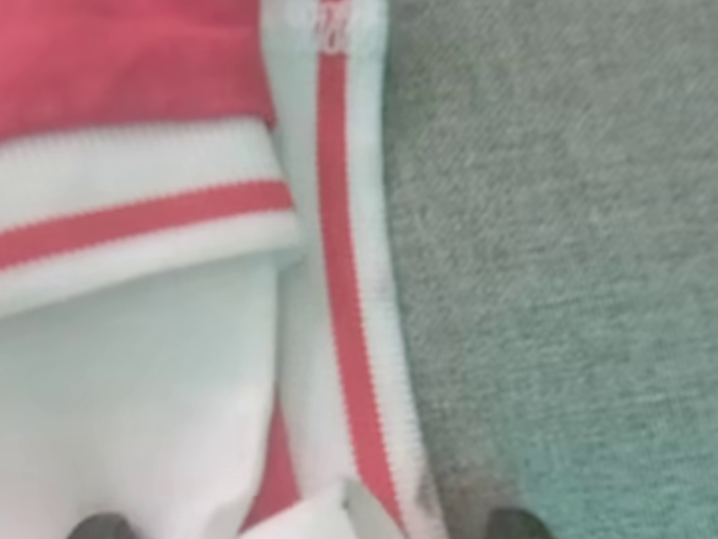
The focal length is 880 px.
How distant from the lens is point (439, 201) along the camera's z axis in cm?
10.6

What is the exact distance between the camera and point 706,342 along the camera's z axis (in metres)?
0.100

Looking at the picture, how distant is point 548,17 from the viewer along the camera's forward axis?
0.368 ft

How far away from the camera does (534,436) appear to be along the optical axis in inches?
3.86

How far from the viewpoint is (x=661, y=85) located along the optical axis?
0.356 feet

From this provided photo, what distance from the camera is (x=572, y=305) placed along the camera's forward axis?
0.102 m

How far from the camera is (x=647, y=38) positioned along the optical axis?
0.110 m

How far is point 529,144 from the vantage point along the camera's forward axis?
107mm

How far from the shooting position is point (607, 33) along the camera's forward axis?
0.111 metres
